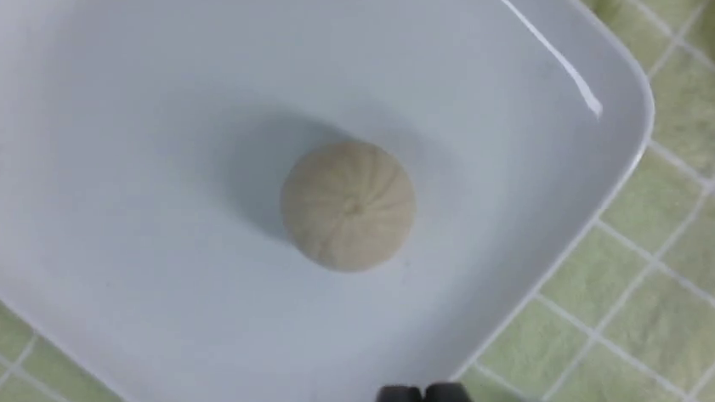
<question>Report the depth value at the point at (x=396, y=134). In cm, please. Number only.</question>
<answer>32.3</answer>
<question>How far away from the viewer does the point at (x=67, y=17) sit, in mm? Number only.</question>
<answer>325</answer>
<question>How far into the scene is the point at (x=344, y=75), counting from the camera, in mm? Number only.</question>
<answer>324</answer>
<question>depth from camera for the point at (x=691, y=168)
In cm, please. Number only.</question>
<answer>32.1</answer>
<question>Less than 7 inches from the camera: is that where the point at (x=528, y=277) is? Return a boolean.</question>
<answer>False</answer>
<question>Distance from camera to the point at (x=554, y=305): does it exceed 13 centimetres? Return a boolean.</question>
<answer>True</answer>
